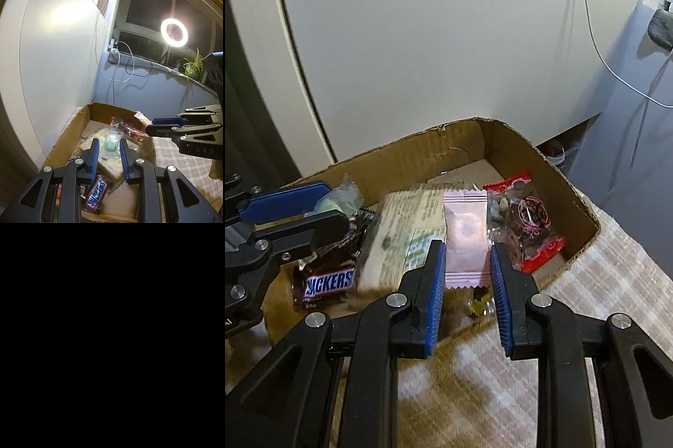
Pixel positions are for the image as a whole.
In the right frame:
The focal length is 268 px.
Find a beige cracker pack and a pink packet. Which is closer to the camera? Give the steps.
Beige cracker pack: pixel (398, 238), depth ≈ 19.5 cm
Pink packet: pixel (466, 238), depth ≈ 13.3 cm
Comparison: 13.3 < 19.5
Closer: pink packet
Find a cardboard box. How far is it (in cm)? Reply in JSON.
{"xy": [420, 152], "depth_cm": 26.3}
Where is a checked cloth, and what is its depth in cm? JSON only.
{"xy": [614, 298], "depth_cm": 20.7}
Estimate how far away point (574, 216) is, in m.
0.21
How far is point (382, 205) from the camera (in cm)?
23.2
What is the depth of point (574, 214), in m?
0.21
